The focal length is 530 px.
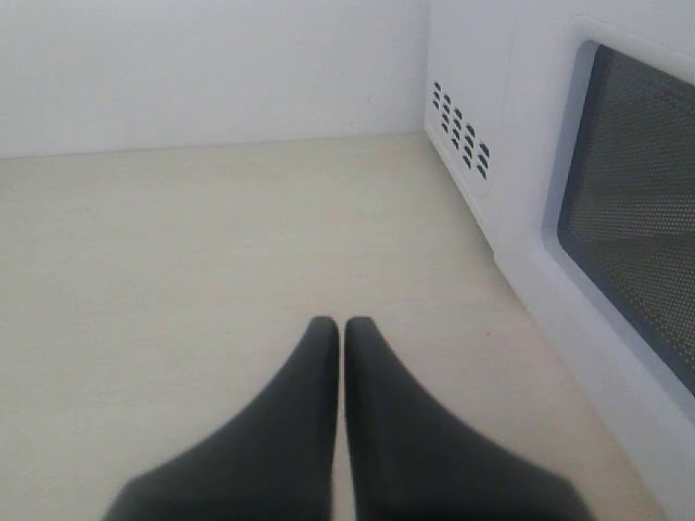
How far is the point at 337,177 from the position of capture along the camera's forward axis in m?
0.571

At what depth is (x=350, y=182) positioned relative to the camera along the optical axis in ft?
1.841

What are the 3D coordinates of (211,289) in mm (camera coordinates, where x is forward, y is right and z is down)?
(424, -106, 42)

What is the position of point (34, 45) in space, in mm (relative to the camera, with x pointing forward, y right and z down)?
(553, -319, -196)

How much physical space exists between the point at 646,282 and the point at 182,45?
0.488 m

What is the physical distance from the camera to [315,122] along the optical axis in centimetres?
62.8

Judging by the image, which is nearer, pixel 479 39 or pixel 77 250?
pixel 479 39

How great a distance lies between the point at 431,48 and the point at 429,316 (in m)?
0.310

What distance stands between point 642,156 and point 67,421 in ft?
1.143

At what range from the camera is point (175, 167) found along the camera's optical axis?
0.604 meters

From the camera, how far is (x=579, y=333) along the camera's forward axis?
0.319 m

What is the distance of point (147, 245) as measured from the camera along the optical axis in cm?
47.7

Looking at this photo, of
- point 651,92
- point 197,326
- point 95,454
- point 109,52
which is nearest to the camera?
point 651,92

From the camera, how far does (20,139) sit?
613 mm

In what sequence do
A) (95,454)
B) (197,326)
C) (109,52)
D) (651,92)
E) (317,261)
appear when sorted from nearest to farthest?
(651,92) → (95,454) → (197,326) → (317,261) → (109,52)

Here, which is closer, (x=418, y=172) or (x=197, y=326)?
(x=197, y=326)

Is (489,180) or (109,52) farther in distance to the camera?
(109,52)

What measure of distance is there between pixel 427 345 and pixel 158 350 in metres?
0.185

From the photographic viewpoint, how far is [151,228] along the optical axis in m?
0.501

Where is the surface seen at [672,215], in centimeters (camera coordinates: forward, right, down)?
(24.8, 15.0, -1.0)

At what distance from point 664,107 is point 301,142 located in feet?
1.510

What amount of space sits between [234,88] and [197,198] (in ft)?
0.455

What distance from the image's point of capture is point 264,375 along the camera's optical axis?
1.143 ft
